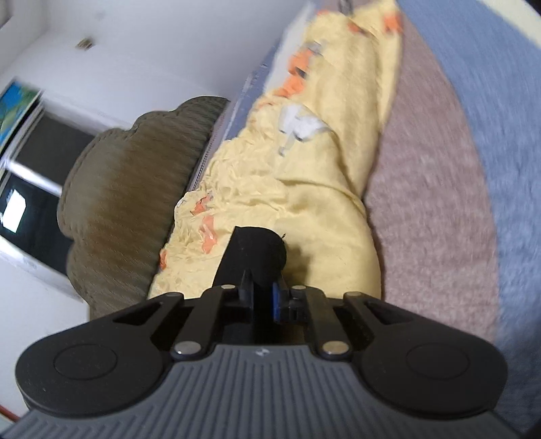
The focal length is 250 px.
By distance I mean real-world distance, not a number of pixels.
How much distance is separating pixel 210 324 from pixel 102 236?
1541 mm

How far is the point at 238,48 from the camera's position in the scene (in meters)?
1.319

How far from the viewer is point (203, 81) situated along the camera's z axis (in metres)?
1.638

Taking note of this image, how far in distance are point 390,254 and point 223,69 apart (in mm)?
1784

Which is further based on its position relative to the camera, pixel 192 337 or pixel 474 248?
pixel 474 248

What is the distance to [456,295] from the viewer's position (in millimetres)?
84

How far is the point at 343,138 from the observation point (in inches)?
6.62

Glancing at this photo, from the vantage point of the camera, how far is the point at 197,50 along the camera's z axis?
1.394 metres

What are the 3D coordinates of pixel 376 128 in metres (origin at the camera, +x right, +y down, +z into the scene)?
(0.082, -0.071, 0.170)

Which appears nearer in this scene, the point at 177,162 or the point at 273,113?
the point at 273,113

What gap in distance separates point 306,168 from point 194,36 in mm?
1724

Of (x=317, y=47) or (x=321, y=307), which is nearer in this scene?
(x=321, y=307)

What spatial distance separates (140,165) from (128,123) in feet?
1.817

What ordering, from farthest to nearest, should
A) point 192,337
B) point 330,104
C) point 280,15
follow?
point 280,15 > point 330,104 > point 192,337

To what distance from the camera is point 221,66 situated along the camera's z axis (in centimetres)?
147.8

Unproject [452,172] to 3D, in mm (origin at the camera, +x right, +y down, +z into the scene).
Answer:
(98, -27, 107)

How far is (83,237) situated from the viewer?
1196mm

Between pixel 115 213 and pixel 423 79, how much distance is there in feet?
5.262

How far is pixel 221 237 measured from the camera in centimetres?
30.9

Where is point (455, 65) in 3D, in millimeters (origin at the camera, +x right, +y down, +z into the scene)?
(135, -114, 118)

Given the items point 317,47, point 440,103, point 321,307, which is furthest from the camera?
point 317,47

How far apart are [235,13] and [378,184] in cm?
155.3

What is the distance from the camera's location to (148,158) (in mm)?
1568
